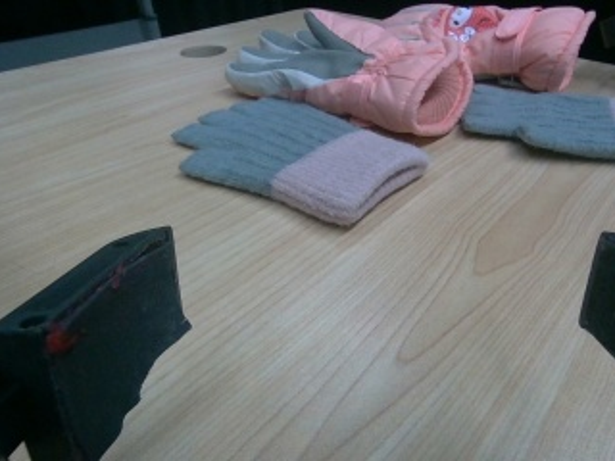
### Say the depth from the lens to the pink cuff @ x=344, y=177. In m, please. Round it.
0.22 metres

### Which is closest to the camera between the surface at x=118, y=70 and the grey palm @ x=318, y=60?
the grey palm @ x=318, y=60

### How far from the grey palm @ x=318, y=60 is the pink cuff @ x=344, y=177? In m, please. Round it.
0.14 metres

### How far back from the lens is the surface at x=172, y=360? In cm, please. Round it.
15 centimetres

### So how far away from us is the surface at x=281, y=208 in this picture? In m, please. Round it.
0.22 metres

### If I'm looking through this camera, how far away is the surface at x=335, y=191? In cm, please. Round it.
21 centimetres

